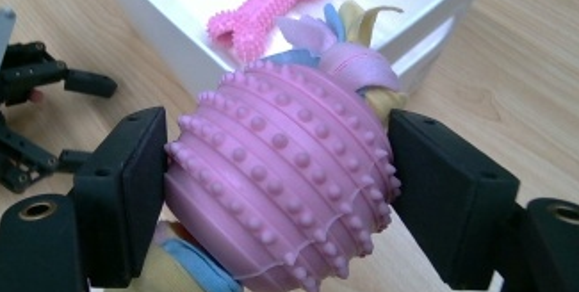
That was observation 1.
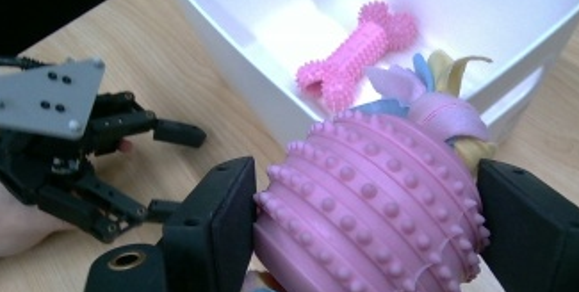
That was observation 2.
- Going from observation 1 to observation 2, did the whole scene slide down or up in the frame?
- Down
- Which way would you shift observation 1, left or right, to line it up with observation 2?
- Right
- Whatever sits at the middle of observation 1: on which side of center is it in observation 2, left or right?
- Right
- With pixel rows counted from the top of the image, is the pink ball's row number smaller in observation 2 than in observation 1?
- No
